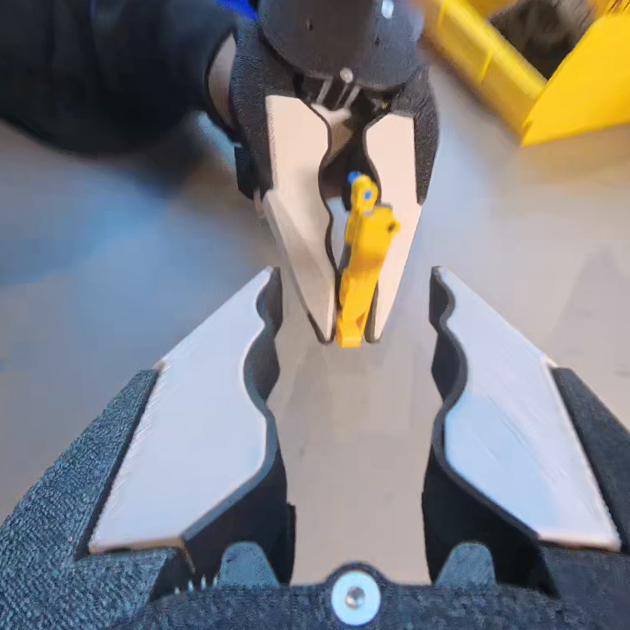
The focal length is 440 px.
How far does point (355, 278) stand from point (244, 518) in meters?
0.106

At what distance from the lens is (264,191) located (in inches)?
7.03

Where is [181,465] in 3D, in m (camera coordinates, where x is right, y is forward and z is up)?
(-0.021, 0.074, -0.025)

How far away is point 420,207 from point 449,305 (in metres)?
0.090

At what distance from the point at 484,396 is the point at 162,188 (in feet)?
0.924

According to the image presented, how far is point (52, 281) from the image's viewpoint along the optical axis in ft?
0.874

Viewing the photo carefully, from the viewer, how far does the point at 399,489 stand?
210 mm

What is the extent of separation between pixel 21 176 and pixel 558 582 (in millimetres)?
360

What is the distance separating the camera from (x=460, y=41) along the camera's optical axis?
36.5cm

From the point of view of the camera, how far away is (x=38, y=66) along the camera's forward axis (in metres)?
0.301

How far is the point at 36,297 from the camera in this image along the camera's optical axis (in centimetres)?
26.1

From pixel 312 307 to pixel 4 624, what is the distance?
5.26 inches

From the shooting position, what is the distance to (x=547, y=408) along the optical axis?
0.078 m

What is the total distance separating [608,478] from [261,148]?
0.160 metres

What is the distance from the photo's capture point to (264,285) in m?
0.124

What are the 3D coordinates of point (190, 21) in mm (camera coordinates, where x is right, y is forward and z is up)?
(-66, 245, 158)

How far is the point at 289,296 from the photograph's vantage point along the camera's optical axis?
26.6 cm

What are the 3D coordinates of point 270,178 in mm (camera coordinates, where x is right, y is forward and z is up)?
(-17, 176, 54)
